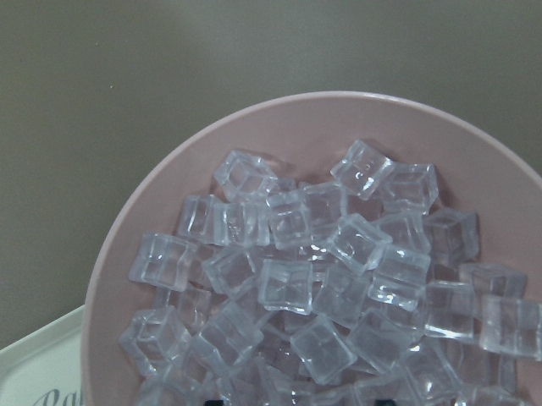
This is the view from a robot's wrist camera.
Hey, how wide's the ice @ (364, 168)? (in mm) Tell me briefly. About 23 mm.
